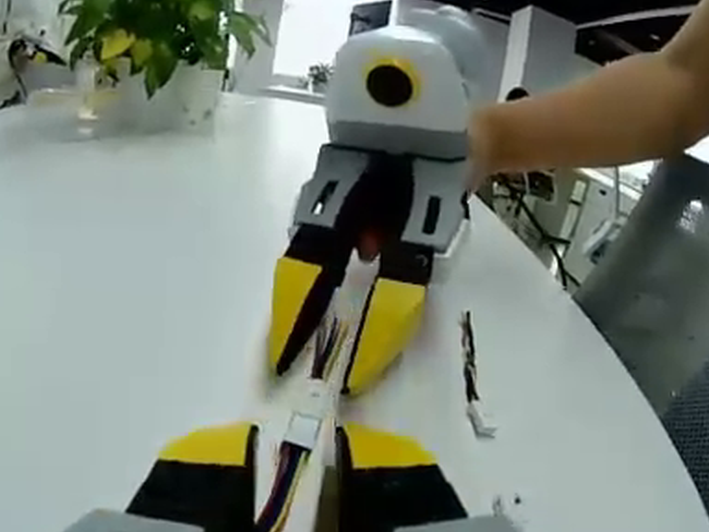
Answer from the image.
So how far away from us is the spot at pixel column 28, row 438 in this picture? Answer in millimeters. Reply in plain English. Looks like 91 millimetres.
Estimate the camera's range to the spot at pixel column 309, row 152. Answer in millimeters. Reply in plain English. The depth is 616 millimetres.
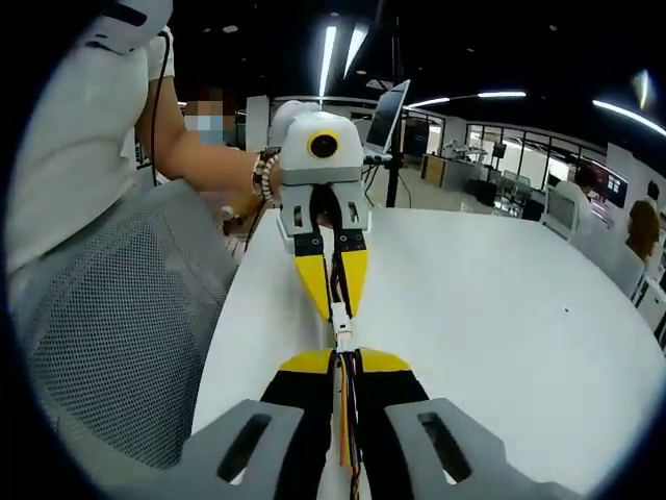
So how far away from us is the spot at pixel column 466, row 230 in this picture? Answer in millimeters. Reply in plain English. Looks like 540 millimetres.
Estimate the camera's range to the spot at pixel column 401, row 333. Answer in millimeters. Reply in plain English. The depth is 242 millimetres.
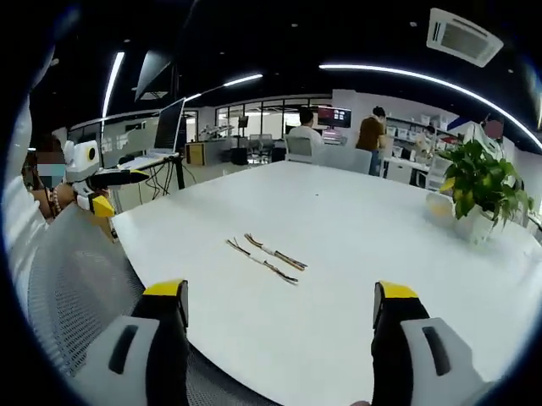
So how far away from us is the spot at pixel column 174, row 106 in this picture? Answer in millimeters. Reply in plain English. Looks like 638 millimetres.
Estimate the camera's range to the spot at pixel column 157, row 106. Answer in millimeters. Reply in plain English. The depth is 4444 millimetres.
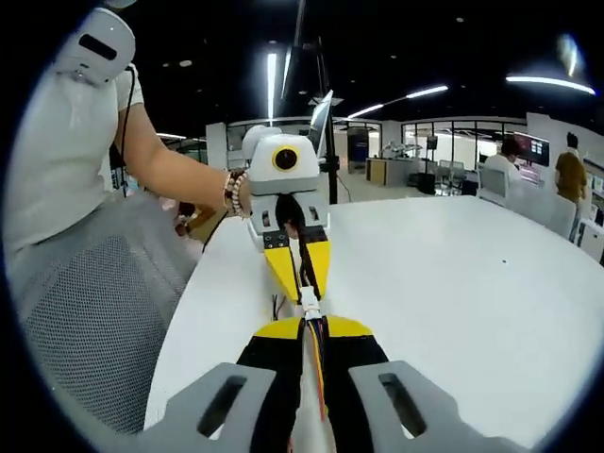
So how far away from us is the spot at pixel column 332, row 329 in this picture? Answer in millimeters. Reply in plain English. Looks like 93 millimetres.
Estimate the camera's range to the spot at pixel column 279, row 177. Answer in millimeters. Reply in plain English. The depth is 211 millimetres.
